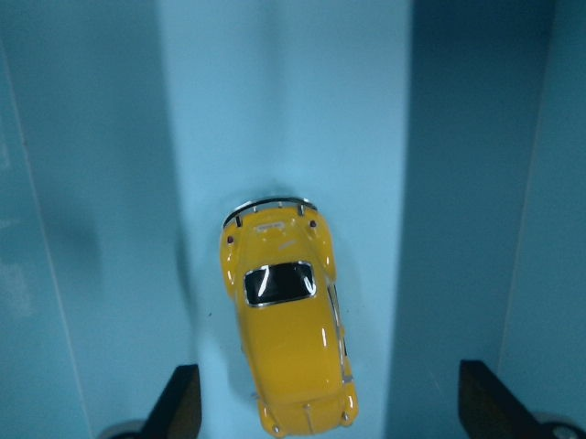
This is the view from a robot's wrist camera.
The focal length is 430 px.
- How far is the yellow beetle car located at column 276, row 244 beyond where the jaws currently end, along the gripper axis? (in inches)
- 0.5in.
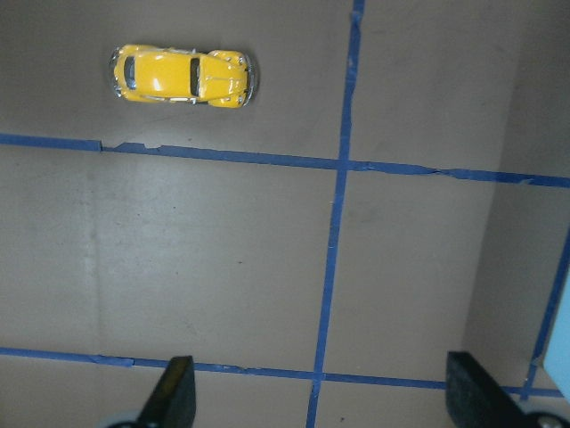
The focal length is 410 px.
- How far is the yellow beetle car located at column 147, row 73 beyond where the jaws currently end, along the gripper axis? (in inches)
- 7.9in.
